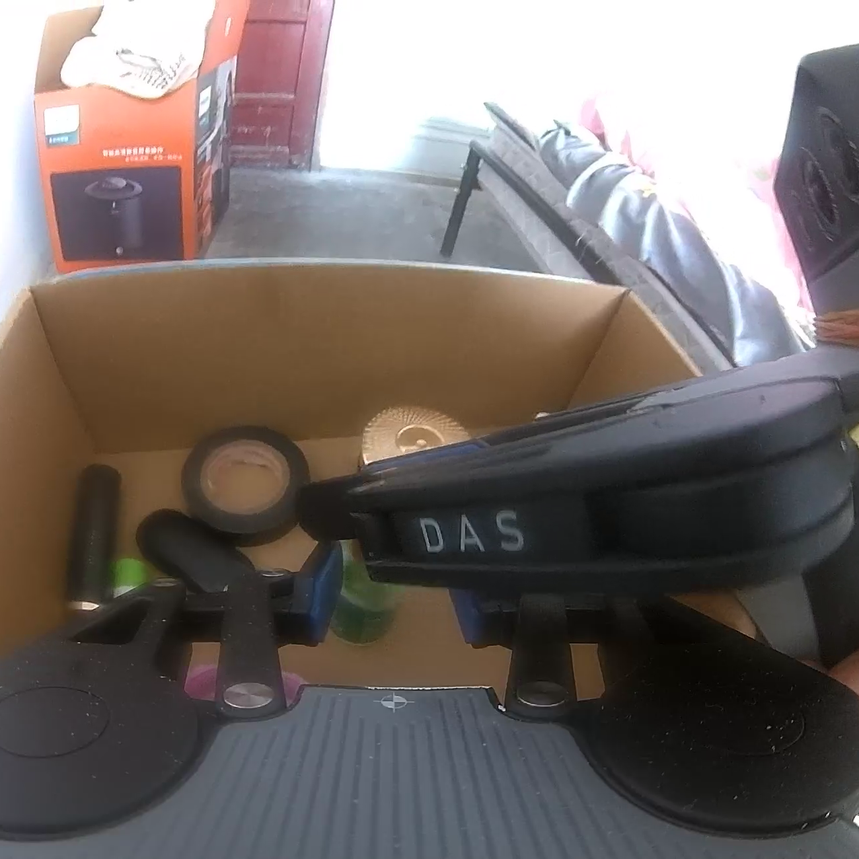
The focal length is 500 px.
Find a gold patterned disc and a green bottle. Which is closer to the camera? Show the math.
Gold patterned disc: pixel (408, 432), depth ≈ 23.2 cm
Green bottle: pixel (363, 604), depth ≈ 17.8 cm
Depths: 17.8 < 23.2
Closer: green bottle
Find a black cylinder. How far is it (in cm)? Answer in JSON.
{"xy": [92, 534], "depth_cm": 19.0}
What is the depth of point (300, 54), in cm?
131.9
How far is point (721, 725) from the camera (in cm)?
4.6
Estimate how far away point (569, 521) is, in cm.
6.2
